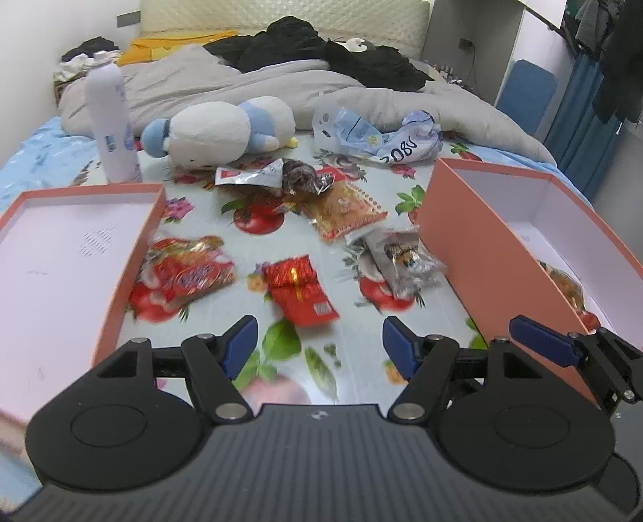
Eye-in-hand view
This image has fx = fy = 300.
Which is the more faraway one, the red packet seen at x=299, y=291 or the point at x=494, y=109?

The point at x=494, y=109

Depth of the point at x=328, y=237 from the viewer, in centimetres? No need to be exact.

38 centimetres

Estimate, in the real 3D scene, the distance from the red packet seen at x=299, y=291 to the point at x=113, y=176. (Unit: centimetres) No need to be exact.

33 centimetres

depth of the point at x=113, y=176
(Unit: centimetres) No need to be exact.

36 centimetres

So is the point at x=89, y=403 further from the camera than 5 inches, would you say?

No

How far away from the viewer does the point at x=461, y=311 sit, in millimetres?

329 millimetres

